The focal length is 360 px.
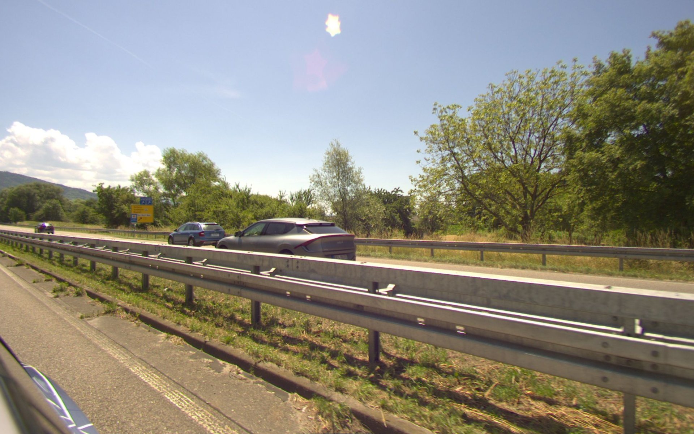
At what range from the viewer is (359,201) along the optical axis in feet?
78.5

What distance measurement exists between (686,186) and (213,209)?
32.1 metres

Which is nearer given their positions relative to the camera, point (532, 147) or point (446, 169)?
point (532, 147)

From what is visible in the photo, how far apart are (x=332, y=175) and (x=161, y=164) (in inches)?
1423

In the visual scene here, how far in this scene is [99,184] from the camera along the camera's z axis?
203 ft

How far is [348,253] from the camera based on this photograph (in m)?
7.21

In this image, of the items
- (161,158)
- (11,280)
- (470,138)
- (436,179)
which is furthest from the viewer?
(161,158)

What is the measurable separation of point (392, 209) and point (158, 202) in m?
36.8

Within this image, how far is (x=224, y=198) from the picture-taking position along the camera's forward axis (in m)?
38.4

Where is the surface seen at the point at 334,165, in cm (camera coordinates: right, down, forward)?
(-52, -334, 2488)

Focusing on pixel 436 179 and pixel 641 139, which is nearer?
pixel 641 139

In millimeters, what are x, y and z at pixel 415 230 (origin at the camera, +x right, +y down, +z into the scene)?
(12906, 2502, 62901)

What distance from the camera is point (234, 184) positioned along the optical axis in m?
32.2

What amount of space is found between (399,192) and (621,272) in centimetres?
5319

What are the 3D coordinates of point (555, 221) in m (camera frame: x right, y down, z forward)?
(14.28, 0.35, 24.07)

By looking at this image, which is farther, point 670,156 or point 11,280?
point 670,156

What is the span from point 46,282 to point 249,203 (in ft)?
75.7

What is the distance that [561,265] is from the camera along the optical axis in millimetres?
12854

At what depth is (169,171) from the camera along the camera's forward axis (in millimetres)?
50239

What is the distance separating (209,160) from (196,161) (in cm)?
273

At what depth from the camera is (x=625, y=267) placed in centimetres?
1161

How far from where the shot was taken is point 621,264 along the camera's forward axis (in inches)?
457

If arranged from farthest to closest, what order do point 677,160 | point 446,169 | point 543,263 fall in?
point 446,169 → point 677,160 → point 543,263
